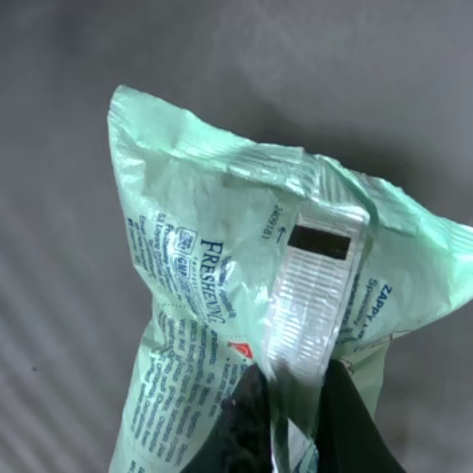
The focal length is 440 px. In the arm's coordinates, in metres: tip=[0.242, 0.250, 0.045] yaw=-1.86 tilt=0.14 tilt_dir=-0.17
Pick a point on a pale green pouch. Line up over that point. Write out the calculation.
Pale green pouch: pixel (220, 278)
Going straight down, the gripper lands at: (295, 386)
Offset right in the picture ≈ -0.016 m
Offset up in the picture ≈ 0.022 m
Picture right, in the arm's axes = (cos(yaw), sin(yaw)) = (cos(-1.86), sin(-1.86)) = (-0.285, -0.958)
Picture up, in the arm's axes = (-sin(yaw), cos(yaw)) = (0.958, -0.285)
Move = offset right × picture right + offset up × picture up = -0.016 × (-0.285, -0.958) + 0.022 × (0.958, -0.285) = (0.026, 0.009) m
Goal = tip + move = (0.242, 0.250) + (0.026, 0.009) = (0.268, 0.259) m
Distance to move = √(0.026² + 0.009²) = 0.028 m
Lined up to begin with (within 0.02 m)? 0.028 ≥ 0.02, so no
